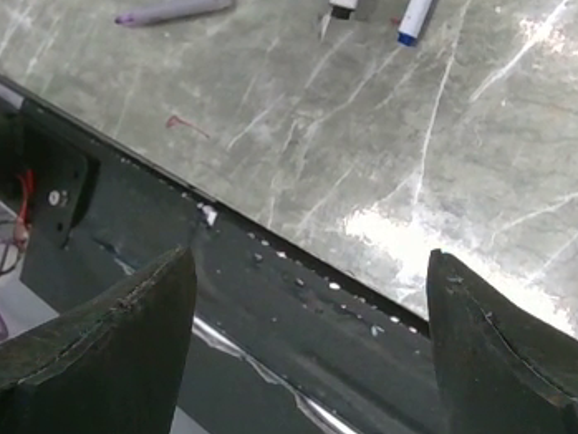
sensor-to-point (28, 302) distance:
50 cm
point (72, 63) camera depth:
49 cm
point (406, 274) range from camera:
31 cm
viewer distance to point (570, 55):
27 cm
